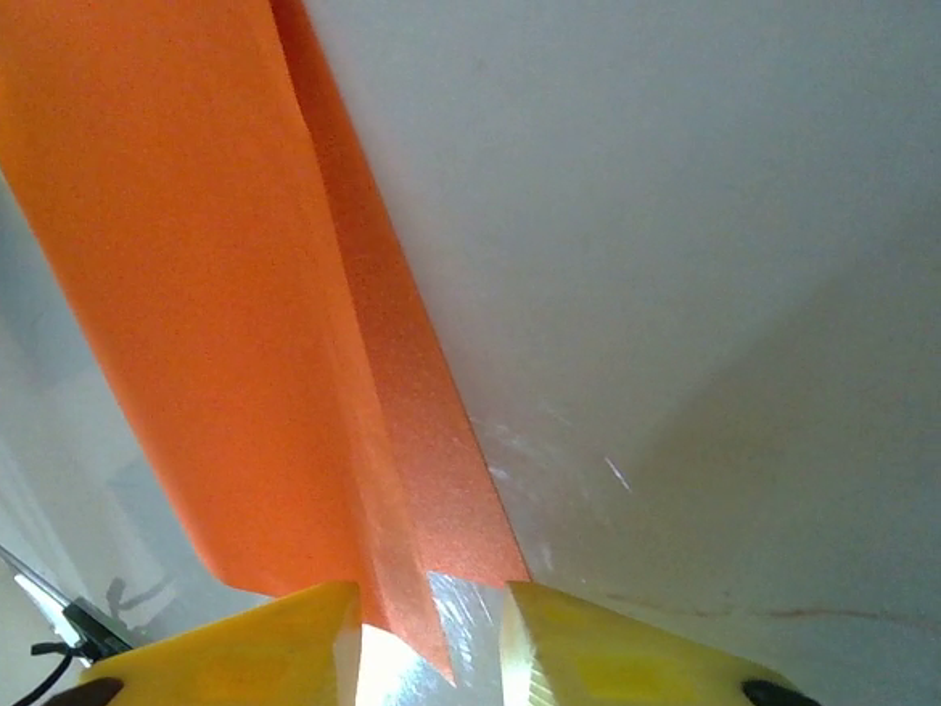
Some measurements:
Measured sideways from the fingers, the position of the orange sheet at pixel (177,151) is 3.7cm left.
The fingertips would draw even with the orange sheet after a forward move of 2.8cm.
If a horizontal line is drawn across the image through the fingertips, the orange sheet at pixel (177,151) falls above it.
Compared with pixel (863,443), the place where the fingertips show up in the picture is lower.
